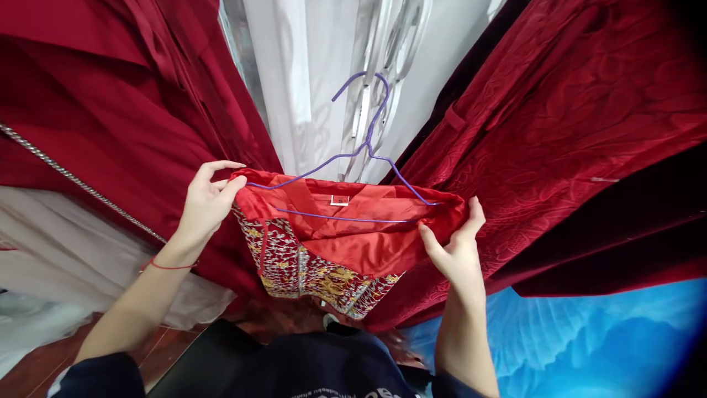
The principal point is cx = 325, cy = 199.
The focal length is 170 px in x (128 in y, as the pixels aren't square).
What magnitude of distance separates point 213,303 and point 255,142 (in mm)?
859

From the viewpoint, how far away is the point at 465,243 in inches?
9.00

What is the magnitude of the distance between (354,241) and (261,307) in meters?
1.265

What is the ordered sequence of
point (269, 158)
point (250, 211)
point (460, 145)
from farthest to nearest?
1. point (269, 158)
2. point (460, 145)
3. point (250, 211)

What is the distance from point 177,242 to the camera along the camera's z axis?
0.200 meters

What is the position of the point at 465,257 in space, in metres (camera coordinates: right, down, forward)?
(0.179, 0.098, 0.222)

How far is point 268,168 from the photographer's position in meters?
0.516

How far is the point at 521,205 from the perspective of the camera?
23.4 centimetres

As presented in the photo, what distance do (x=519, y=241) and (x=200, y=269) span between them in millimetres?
825

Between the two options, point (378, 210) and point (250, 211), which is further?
point (378, 210)

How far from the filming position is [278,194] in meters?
0.291

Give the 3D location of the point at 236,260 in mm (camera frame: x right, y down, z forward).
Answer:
(-310, 285, 613)

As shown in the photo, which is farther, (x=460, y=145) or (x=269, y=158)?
(x=269, y=158)

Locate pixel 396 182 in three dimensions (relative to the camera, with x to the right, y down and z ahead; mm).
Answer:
(211, -67, 515)

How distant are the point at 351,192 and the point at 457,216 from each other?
0.162m

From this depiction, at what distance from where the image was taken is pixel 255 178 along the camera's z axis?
10.99 inches

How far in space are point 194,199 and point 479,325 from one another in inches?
15.97

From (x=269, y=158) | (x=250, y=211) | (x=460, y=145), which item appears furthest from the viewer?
(x=269, y=158)

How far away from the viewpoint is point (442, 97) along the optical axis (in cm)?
39.6

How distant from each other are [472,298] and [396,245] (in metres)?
0.123

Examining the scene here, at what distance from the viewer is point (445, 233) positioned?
0.257 meters

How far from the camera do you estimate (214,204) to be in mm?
213
